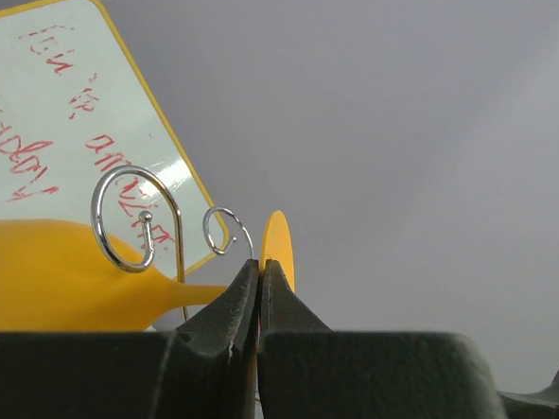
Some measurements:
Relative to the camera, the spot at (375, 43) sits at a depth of 52.1cm.
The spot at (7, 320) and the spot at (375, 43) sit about 52.6cm from each other.
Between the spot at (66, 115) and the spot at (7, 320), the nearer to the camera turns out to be the spot at (7, 320).
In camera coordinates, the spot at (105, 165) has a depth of 43.8cm.
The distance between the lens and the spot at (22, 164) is 39.9cm.
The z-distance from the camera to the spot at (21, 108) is 39.8cm.
